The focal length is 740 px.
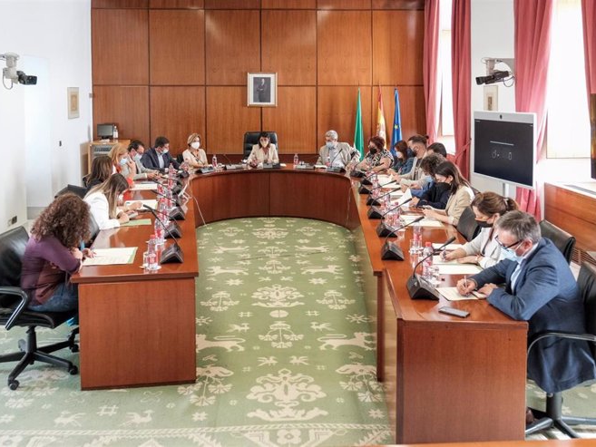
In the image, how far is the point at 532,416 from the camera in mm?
3749

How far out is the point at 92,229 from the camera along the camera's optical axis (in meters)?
5.51

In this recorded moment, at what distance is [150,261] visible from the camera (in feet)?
14.3

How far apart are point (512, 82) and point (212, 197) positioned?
399cm

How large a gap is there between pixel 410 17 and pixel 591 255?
7.84 metres

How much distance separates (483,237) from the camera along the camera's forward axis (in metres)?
4.72

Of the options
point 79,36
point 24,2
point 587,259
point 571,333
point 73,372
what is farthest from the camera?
point 79,36

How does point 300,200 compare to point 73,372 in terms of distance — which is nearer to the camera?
point 73,372

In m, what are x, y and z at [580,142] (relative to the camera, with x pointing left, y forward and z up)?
(-2.86, 7.52, 0.82)

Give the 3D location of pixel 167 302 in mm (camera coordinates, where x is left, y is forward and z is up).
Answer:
(759, 4289, -459)

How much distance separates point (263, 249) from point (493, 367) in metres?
4.99

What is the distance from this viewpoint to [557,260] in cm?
347

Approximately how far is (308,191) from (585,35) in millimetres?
4578

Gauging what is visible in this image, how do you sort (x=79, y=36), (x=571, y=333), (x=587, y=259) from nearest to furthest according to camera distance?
(x=571, y=333) → (x=587, y=259) → (x=79, y=36)

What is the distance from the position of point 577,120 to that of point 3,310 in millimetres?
5778

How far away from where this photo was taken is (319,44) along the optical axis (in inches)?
474

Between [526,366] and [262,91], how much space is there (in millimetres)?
9346

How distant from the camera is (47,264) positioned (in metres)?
4.39

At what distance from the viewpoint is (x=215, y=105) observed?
1216cm

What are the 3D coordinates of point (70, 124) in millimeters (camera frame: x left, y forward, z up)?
(3360, 10880, 1459)

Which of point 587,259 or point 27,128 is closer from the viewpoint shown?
point 587,259

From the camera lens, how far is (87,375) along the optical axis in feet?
14.0

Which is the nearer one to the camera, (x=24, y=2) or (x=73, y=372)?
(x=73, y=372)
